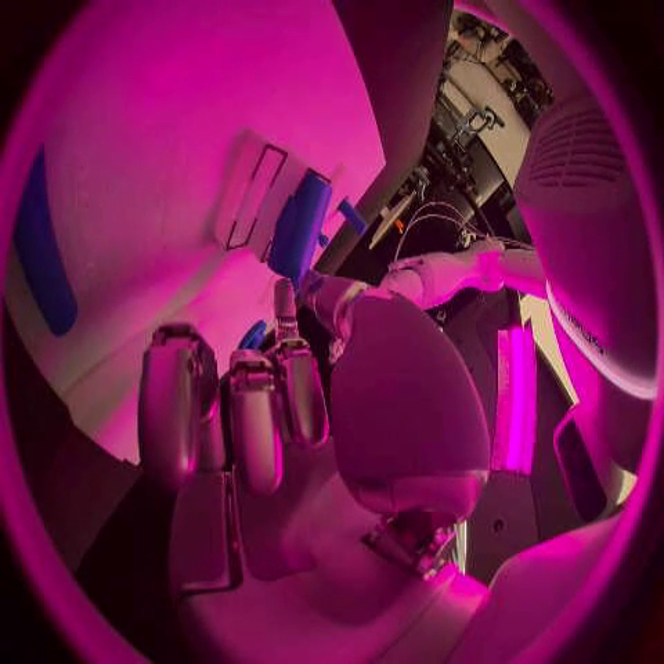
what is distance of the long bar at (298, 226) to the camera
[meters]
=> roughly 0.115 meters
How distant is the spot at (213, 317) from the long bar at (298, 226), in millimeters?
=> roughly 111 millimeters
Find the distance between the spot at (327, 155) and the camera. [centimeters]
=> roughly 13.1 centimeters
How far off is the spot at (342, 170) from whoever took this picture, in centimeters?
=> roughly 17.0 centimeters
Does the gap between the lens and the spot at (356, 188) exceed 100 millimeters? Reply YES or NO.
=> YES
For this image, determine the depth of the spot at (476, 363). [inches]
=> roughly 81.4 inches
